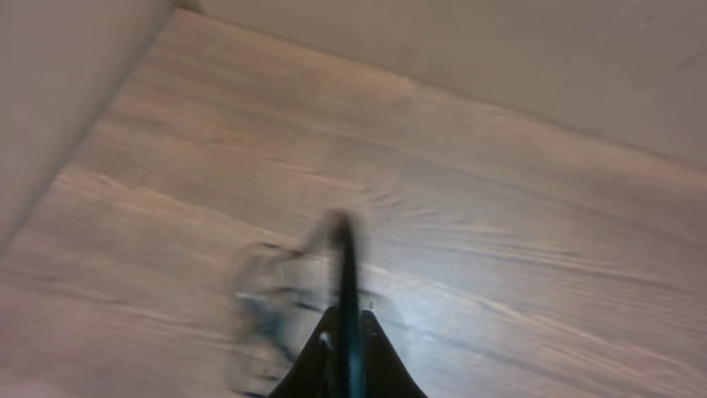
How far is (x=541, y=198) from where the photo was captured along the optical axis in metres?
0.63

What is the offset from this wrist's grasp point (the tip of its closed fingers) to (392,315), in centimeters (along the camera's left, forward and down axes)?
(-5.7, 43.7, 13.8)

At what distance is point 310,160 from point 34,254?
0.43m

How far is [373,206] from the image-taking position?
23.47 inches

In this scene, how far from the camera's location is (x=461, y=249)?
58.2 centimetres

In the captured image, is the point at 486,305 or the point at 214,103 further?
the point at 214,103

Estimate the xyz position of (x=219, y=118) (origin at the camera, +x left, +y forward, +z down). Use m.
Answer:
(0.240, 0.634, -0.143)

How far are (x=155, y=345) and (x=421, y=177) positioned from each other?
1.566 feet

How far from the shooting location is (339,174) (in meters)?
0.61

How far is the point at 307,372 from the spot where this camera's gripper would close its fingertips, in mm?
34

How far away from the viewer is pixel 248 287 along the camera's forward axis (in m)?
0.53

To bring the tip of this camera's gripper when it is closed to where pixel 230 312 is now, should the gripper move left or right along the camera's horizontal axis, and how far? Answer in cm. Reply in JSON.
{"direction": "left", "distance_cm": 17.7}

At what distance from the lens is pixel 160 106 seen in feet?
2.07

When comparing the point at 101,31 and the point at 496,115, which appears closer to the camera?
the point at 101,31

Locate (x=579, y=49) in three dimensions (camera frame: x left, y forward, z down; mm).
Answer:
(-351, 554, -234)

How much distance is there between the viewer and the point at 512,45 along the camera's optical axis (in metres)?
0.58

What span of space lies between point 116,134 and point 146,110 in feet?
0.21

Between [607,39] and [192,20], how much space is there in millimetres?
735

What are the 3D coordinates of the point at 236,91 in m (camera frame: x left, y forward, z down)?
(0.217, 0.659, -0.199)

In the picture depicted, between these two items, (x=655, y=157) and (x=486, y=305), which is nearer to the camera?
(x=486, y=305)

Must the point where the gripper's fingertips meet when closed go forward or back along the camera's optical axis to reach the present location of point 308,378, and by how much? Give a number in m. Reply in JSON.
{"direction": "back", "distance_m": 0.035}

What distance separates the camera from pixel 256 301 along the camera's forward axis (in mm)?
523

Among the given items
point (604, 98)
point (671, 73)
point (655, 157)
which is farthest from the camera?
point (655, 157)

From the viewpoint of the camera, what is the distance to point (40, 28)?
0.48m

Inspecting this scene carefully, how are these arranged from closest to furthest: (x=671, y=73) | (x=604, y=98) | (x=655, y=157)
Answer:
(x=671, y=73), (x=604, y=98), (x=655, y=157)

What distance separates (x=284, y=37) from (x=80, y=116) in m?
0.39

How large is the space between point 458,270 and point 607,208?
1.015 feet
